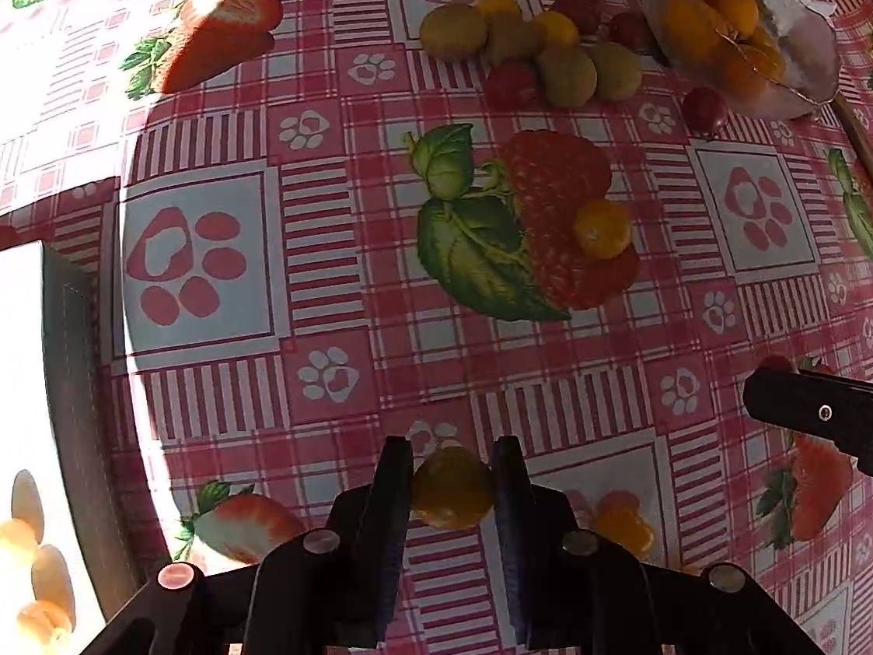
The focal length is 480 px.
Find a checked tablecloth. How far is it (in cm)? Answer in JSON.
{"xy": [324, 232], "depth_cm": 16.1}
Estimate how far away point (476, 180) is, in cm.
17.3
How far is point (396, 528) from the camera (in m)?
0.092
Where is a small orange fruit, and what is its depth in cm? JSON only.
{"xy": [452, 489], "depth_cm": 11.9}
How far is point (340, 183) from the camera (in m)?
0.165
